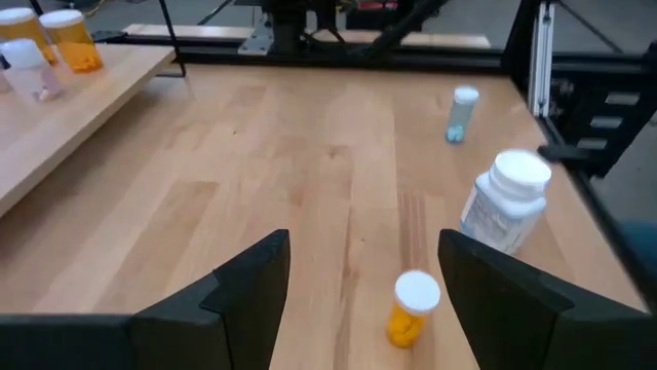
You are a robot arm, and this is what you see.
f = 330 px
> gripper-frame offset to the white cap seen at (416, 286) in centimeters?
4.0 cm to the right, 6.6 cm down, 6.9 cm forward
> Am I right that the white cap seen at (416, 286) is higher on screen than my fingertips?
no
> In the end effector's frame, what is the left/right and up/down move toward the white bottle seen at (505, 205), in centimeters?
11.8 cm to the right, 3.9 cm down
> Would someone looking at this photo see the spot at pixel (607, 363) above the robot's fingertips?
no
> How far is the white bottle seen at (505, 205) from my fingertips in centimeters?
~18.0 cm
